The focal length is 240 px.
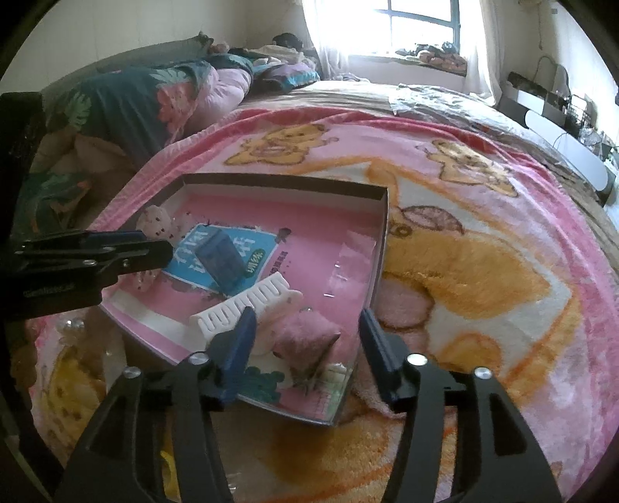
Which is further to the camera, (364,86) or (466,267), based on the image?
(364,86)

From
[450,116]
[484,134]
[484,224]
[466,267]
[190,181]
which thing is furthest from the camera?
[450,116]

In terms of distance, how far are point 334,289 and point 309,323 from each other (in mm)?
60

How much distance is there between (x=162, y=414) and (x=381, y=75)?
2.859 m

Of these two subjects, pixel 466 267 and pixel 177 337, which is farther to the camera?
pixel 466 267

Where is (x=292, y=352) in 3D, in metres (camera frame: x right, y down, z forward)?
(-0.009, 0.060, 0.137)

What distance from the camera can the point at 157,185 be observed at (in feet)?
1.274

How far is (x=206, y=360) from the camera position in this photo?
0.073 m

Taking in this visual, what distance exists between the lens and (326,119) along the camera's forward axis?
0.507 metres

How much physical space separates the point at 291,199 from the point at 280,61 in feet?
6.483

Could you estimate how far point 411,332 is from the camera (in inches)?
6.48

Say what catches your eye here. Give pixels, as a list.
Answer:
- comb (243, 303)

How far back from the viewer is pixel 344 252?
0.224 meters

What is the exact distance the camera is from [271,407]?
0.334ft

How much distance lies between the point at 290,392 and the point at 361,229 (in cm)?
17.2

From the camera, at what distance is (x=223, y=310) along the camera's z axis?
14.3 cm

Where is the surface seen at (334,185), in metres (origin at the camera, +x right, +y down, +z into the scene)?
(0.030, -0.077, 0.259)

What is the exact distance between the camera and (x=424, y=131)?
0.449 m
